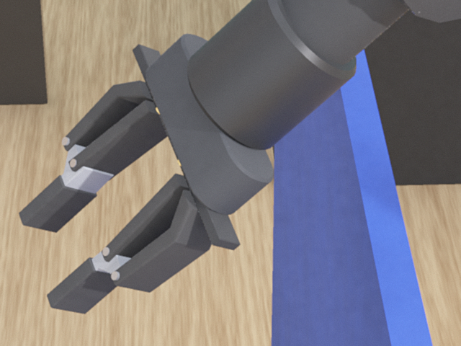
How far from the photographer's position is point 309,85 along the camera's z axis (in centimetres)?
78.2

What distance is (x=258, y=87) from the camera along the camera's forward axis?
78.4cm

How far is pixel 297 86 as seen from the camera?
0.781 metres

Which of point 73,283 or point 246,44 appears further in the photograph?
point 73,283

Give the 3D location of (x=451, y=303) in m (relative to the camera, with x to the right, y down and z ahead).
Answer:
(0.337, 0.198, 2.502)

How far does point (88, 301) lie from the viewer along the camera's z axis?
872 millimetres

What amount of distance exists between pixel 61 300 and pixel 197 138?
0.398 ft

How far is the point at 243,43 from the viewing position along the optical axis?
2.573ft

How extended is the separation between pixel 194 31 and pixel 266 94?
2.488 meters

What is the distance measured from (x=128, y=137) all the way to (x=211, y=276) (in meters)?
1.713

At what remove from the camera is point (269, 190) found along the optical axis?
276.8cm

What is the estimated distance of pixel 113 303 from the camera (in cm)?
250.2

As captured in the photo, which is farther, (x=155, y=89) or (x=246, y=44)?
(x=155, y=89)

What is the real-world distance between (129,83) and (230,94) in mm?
86

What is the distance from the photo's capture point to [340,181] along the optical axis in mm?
1027

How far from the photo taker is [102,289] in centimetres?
86.7

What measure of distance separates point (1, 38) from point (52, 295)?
6.942 ft

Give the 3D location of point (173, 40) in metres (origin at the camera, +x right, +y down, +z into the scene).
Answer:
(-0.111, -0.260, 3.225)

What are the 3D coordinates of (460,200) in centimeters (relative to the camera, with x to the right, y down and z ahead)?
(38.5, 4.6, 274.2)

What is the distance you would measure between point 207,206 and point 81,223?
1.894 m
